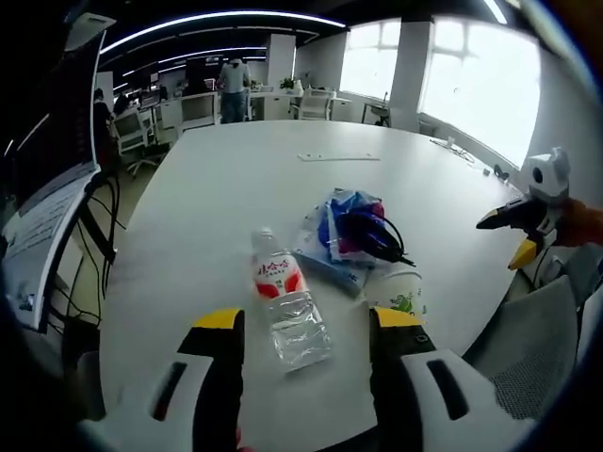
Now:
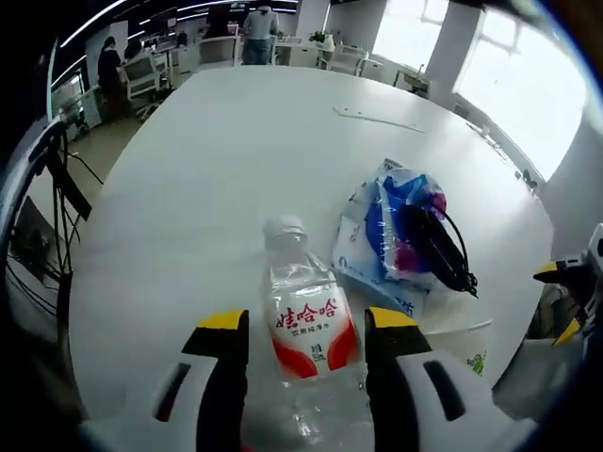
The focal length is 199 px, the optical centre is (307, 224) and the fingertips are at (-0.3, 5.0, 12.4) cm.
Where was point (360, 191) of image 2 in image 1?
[313, 212]
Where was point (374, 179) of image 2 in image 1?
[324, 203]
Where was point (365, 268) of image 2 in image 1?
[317, 256]
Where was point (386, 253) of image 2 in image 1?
[331, 245]
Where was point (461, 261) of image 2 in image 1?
[395, 243]
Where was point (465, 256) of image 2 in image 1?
[400, 240]
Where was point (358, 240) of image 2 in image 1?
[311, 241]
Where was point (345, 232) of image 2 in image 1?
[301, 237]
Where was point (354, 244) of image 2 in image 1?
[308, 243]
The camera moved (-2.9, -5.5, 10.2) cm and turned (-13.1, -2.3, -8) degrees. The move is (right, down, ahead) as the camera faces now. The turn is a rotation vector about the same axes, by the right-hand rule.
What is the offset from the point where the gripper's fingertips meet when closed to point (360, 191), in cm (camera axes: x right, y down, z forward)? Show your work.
In image 1: (313, 212)
Lens distortion: small
With the camera's turn undone = (313, 212) rotated by (13.1, 2.3, 8) degrees = (326, 167)
Parallax in x = 326 - 360 = -34 px
Pixels from centre = 326 - 307 = 19 px
Depth = (focal length · move right - pixels from centre · move ahead) / parallax = (199 · (-2.9) - 19 · 10.2) / (-34) = (-577.1 - 193.8) / (-34) = -770.9 / (-34) = 22.7 cm
Right of the camera ≈ 6.2 cm
Down from the camera ≈ -3.9 cm
From the fingertips = (right, down, depth) - fingertips = (6.2, -3.9, 22.7) - (-0.3, 5.0, 12.4) = (6.5, -8.9, 10.3) cm
Between the fingers? no
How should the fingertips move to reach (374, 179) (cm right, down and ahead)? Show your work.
In image 1: (324, 203)
Lens distortion: too large to triangulate
Depth by eye ≈ 23.5 cm
Right of the camera ≈ 8.4 cm
Down from the camera ≈ -5.6 cm
From the fingertips = (right, down, depth) - fingertips = (8.4, -5.6, 23.5) - (-0.3, 5.0, 12.4) = (8.7, -10.6, 11.1) cm
Between the fingers? no
